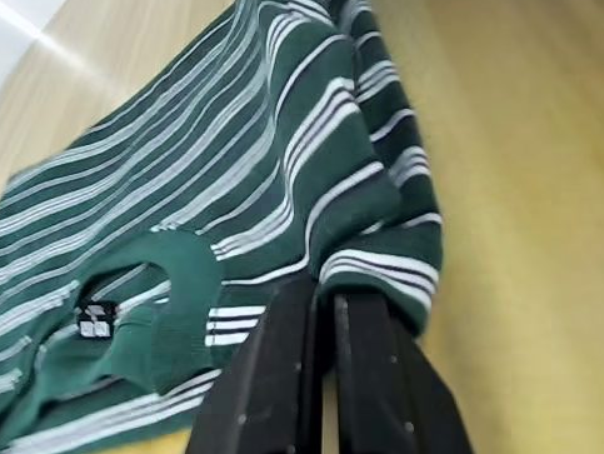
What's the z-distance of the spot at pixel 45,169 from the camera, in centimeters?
33.4 cm, roughly.
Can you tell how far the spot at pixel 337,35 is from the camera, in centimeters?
13.5 cm, roughly.
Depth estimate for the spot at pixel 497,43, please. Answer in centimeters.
About 13.2 cm.
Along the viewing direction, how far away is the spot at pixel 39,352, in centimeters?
Maybe 19.2 cm.
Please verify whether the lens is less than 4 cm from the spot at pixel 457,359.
Nope.
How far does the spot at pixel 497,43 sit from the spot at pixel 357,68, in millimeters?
Close to 49 mm.
